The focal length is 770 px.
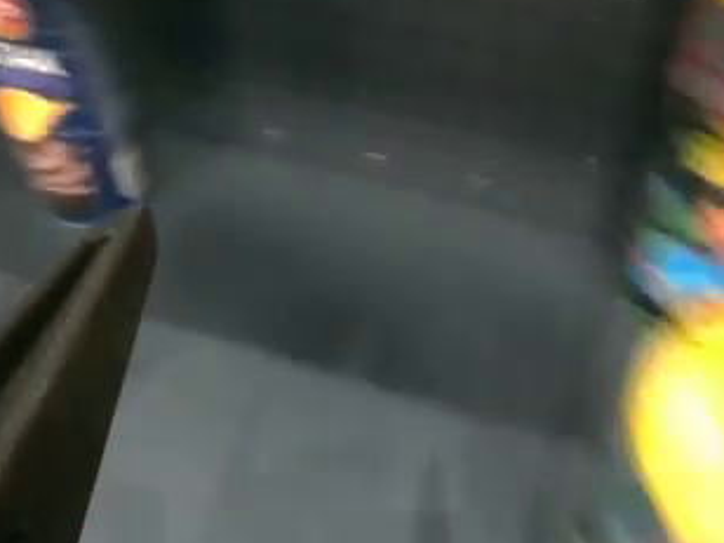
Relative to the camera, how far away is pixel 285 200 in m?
0.509

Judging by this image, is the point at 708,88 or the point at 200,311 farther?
the point at 200,311

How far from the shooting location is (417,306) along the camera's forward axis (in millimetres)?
451

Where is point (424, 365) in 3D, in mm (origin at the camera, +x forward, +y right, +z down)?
(426, 35, 52)

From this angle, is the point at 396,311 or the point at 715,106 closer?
the point at 715,106

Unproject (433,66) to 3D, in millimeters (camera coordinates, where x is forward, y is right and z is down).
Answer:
(447, 43, -120)

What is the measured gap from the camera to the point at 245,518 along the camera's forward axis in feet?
1.248

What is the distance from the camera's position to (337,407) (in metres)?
0.414

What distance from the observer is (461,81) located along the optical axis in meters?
0.448

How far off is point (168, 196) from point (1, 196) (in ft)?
0.379

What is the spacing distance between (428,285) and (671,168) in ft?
0.527

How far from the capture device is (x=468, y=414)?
40.6 cm

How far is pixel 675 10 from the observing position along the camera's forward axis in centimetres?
37.4

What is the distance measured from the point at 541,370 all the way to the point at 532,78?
165mm

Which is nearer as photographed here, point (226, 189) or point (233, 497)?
point (233, 497)

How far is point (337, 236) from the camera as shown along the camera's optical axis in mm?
488

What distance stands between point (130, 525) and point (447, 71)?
0.978 ft

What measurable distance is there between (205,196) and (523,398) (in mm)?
249

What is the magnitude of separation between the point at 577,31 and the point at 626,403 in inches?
7.87

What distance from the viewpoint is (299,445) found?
15.83 inches

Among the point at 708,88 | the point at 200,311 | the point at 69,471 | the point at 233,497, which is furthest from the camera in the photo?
the point at 200,311

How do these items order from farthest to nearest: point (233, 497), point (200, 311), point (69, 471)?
point (200, 311) > point (233, 497) > point (69, 471)

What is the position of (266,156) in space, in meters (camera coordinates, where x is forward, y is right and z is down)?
(0.535, -0.065, -0.080)
